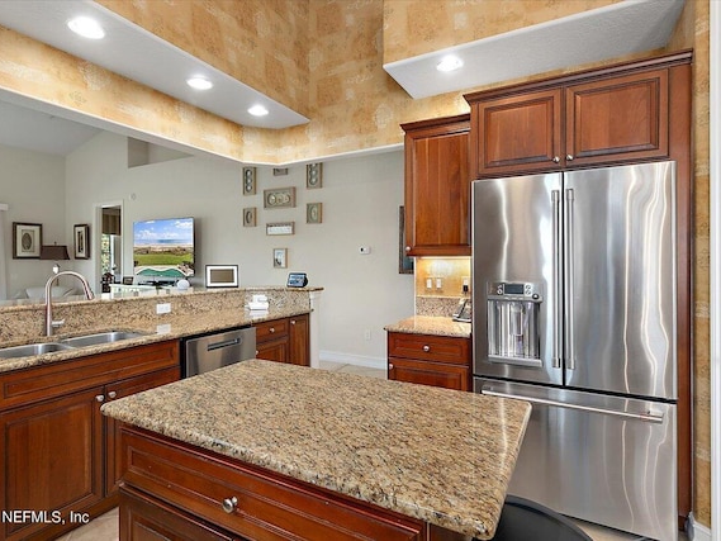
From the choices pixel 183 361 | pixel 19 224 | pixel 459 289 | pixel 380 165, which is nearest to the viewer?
pixel 183 361

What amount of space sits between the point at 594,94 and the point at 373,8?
2.75 metres

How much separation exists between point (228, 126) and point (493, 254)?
312 cm

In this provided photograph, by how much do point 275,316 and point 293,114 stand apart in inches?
81.9

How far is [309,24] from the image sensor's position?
4.29 metres

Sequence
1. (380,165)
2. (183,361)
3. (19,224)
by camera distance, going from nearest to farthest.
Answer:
(183,361) < (380,165) < (19,224)

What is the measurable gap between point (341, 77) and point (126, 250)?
5.94m

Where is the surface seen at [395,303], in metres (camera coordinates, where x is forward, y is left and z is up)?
(5.04, -0.44, -0.41)

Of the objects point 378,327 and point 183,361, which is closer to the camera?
point 183,361

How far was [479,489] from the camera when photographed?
74 cm

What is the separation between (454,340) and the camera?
103 inches

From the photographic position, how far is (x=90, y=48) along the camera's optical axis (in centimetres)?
270

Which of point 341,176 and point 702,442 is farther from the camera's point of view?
point 341,176

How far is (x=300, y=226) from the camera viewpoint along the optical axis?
5.75 m

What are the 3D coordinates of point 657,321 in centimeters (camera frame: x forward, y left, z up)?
(205, -149, -26)

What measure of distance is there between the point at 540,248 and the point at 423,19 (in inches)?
73.4

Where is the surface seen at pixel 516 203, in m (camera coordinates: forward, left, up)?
(2.37, -0.91, 0.39)

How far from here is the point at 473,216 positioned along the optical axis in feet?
8.22

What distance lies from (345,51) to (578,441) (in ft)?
13.0

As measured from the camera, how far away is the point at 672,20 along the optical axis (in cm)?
243

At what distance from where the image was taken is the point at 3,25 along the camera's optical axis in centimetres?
243

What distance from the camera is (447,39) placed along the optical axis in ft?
9.21

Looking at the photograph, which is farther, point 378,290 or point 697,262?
point 378,290
